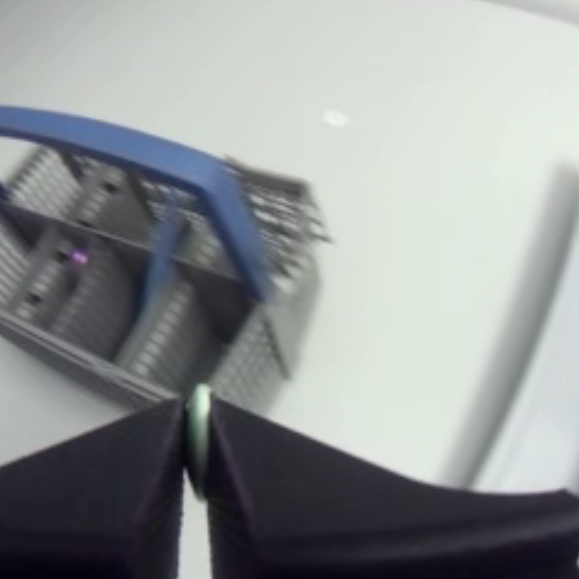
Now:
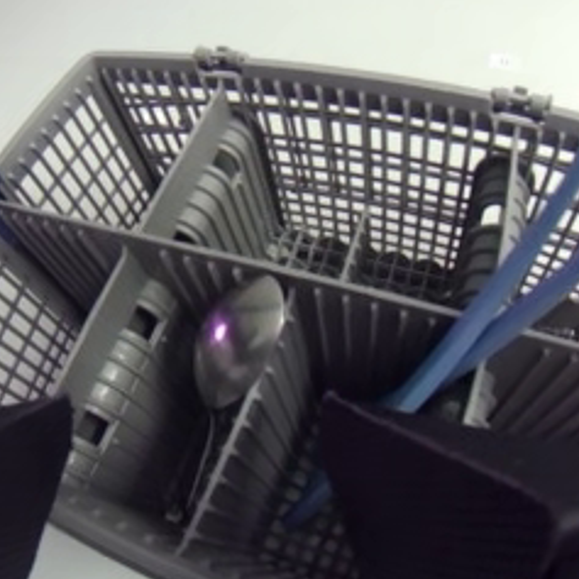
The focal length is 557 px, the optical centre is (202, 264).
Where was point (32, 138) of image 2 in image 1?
[21, 172]
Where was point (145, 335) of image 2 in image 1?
[61, 263]
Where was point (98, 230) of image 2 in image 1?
[41, 216]
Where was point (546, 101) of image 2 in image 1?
[238, 162]
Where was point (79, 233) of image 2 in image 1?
[34, 216]
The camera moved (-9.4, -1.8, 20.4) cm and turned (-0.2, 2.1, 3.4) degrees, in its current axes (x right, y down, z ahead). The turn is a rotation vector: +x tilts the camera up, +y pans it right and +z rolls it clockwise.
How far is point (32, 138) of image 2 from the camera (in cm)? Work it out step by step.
Same point in image 1: (21, 172)
Lens distortion: too large to triangulate
Estimated depth ≈ 19.2 cm
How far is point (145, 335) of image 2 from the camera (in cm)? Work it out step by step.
Same point in image 1: (61, 263)
Lens distortion: small
Corrected for the turn = (61, 263) rotated by (0.2, -2.1, -3.4) degrees = (39, 270)
Parallax in x = 39 - 145 = -106 px
Pixels from centre = 39 - 202 = -163 px
Depth = (focal length × move right - pixels from centre × move ahead) / parallax = (557 × (-9.4) - (-163) × 20.4) / (-106) = (-5235.8 - (-3325.2)) / (-106) = -1910.6 / (-106) = 18.0 cm
